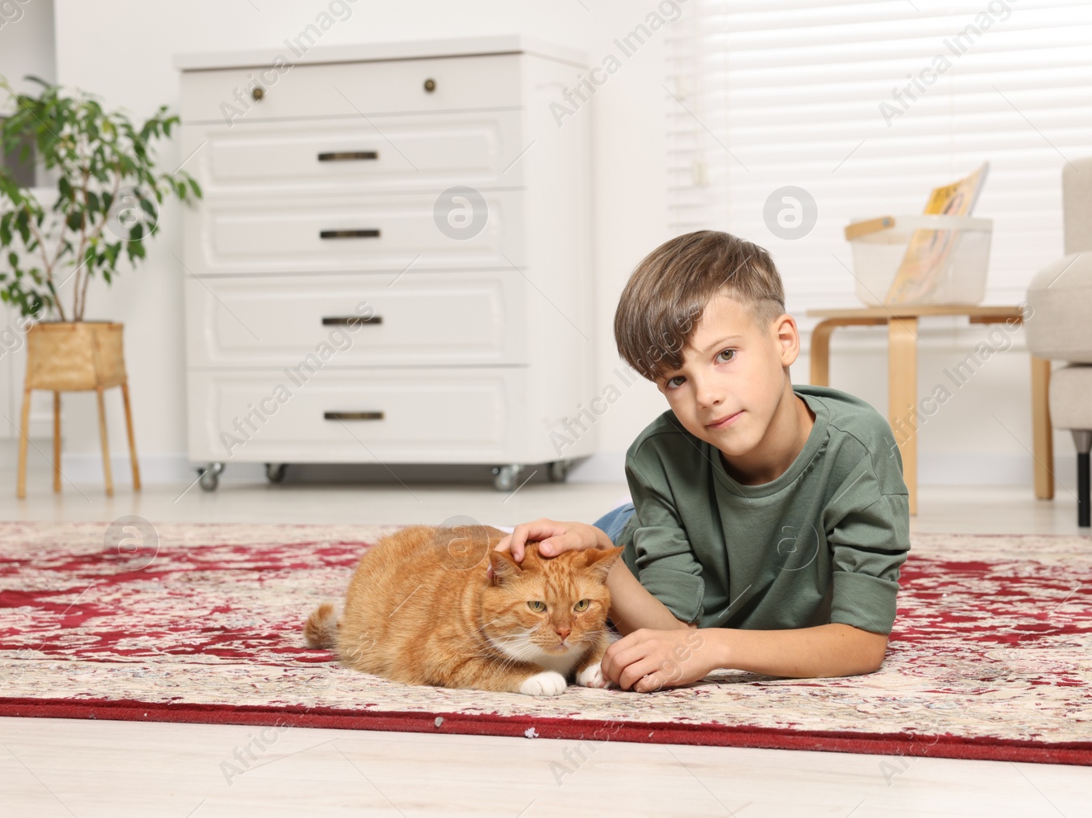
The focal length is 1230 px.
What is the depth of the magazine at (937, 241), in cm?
269.5
